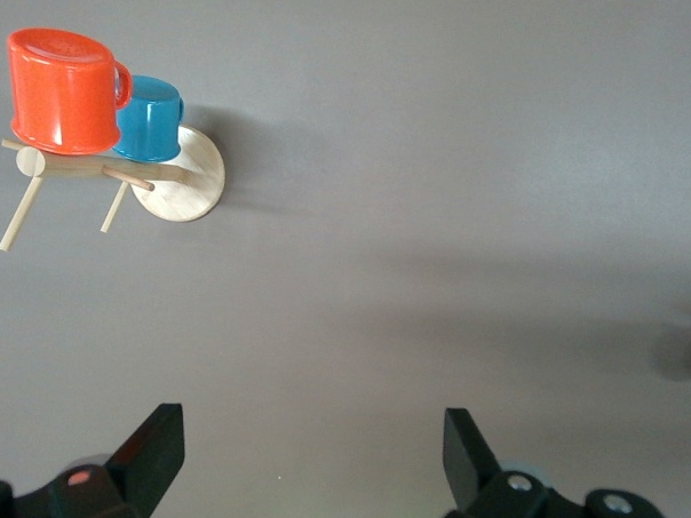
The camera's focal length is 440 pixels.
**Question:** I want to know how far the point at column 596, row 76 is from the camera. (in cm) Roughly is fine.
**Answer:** 59 centimetres.

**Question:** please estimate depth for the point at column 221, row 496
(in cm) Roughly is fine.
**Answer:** 69 centimetres.

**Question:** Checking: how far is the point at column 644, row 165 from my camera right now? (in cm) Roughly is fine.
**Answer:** 61 centimetres.

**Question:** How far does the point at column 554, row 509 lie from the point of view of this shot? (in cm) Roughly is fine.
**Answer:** 10 centimetres.

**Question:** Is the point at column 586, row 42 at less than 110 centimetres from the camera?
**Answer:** Yes.

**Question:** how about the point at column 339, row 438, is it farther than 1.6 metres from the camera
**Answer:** No.

